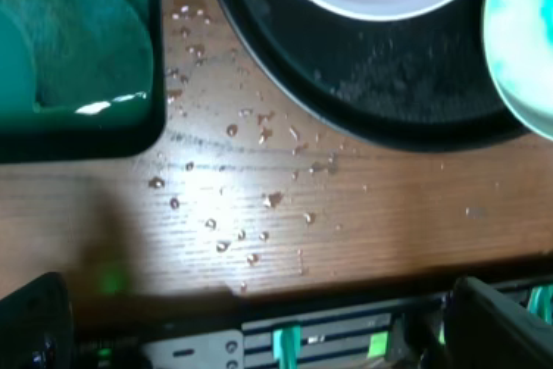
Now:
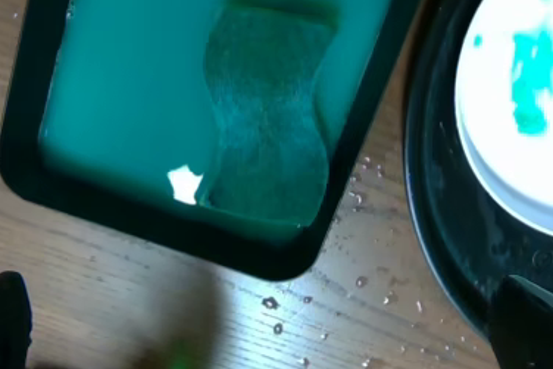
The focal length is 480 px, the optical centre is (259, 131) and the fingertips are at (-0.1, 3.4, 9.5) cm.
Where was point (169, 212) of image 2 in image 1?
[15, 132]
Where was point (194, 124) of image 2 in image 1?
out of view
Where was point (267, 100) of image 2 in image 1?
out of view
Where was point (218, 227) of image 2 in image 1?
[71, 128]
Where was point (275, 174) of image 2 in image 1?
[92, 53]
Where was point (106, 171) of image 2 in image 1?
out of view
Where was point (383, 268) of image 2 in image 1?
[246, 110]
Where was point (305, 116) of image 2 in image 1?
out of view
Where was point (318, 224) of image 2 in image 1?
[157, 87]
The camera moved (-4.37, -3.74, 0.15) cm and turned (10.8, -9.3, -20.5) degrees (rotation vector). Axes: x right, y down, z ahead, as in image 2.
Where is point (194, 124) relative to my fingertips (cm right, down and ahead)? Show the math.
Same point in image 1: out of view, so can't triangulate
Estimated depth ≈ 28.5 cm
Right of the camera = (x - centre x) * depth / focal length = (194 - 259) * 28.5 / 480 = -3.9 cm
Down from the camera = (y - centre y) * depth / focal length = (124 - 131) * 28.5 / 480 = -0.4 cm
From the fingertips = (right, down, depth) - fingertips = (-3.9, -0.4, 28.5) - (-0.1, 3.4, 9.5) = (-3.8, -3.8, 19.0) cm
Between the fingers? no
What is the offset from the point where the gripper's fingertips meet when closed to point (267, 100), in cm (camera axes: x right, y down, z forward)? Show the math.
Same point in image 1: out of view, so can't triangulate
Estimated depth ≈ 25.6 cm
Right of the camera = (x - centre x) * depth / focal length = (267 - 259) * 25.6 / 480 = 0.4 cm
Down from the camera = (y - centre y) * depth / focal length = (100 - 131) * 25.6 / 480 = -1.7 cm
From the fingertips = (right, down, depth) - fingertips = (0.4, -1.7, 25.6) - (-0.1, 3.4, 9.5) = (0.5, -5.1, 16.1) cm
Between the fingers? no
